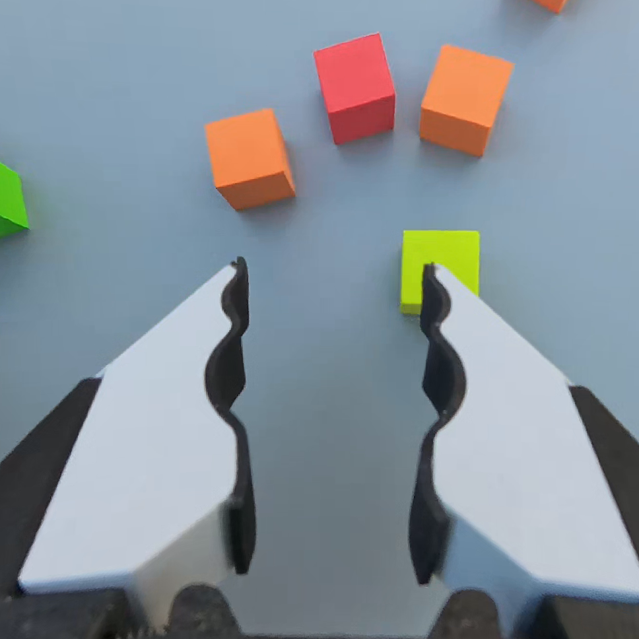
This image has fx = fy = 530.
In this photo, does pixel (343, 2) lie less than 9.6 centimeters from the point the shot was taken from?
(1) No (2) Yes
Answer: 1
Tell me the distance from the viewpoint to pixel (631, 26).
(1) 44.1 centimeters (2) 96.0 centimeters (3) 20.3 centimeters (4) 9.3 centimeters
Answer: 3
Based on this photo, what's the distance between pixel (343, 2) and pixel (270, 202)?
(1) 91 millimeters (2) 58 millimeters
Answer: 1
